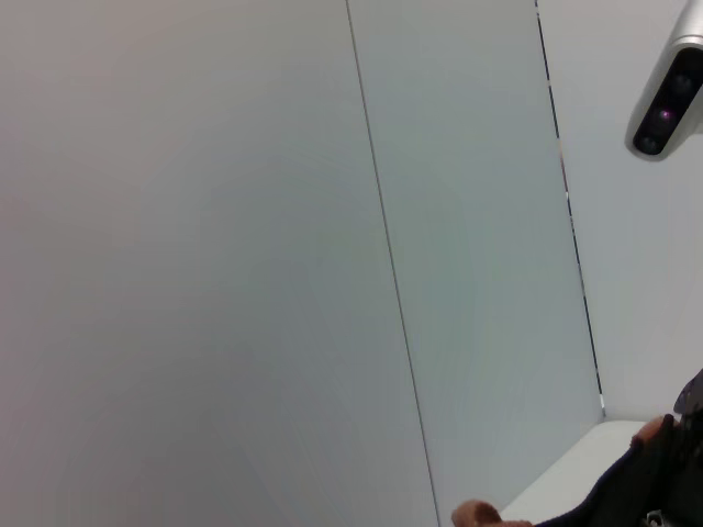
Next, the distance between the surface at (448, 47) and the surface at (521, 459). In cm, please. 42.1
Give the 3D distance separating the surface at (406, 26) and the surface at (361, 397). In cm, please. 32.8
how far the surface at (287, 363) from the surface at (554, 33)
In cm, please. 57.3
The surface at (442, 354): less than 30 cm from camera? Reply YES or NO. NO
How far back from the lens is the surface at (361, 397), in cm? 51.4
So which is further, the surface at (287, 363) or the surface at (521, 459)? surface at (521, 459)
Along the viewing direction, how far away is the surface at (448, 47), in cm? 65.0
how about the surface at (554, 33), is it farther than 47 cm from the camera
Reply YES or NO. YES
